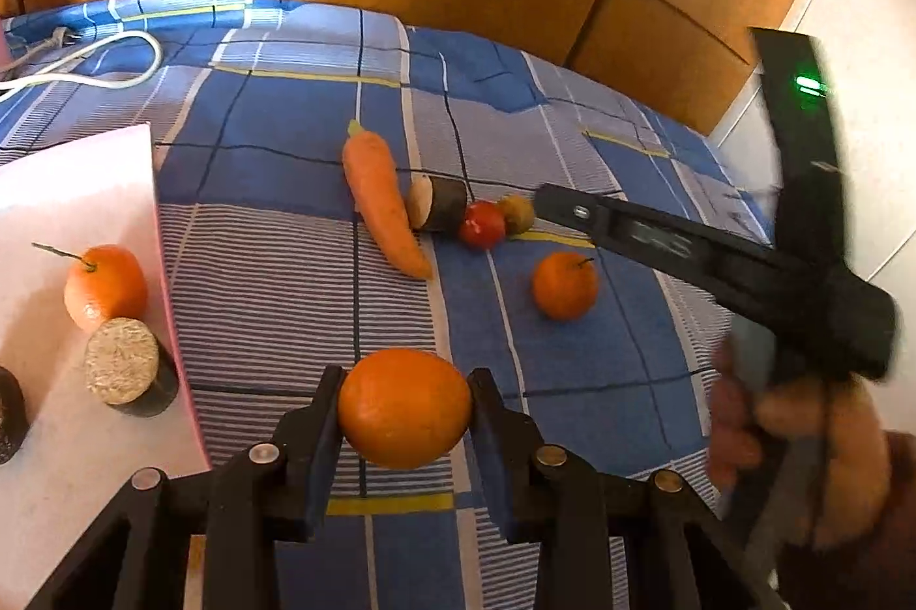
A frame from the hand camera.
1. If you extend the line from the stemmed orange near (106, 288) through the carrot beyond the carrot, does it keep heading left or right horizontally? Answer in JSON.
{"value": "right"}
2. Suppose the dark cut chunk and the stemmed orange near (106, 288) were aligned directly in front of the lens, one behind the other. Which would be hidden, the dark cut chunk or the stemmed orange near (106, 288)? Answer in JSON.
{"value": "the dark cut chunk"}
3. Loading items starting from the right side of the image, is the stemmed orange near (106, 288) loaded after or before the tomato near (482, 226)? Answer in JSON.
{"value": "after"}
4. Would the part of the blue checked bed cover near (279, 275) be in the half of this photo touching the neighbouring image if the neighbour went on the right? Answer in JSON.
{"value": "no"}
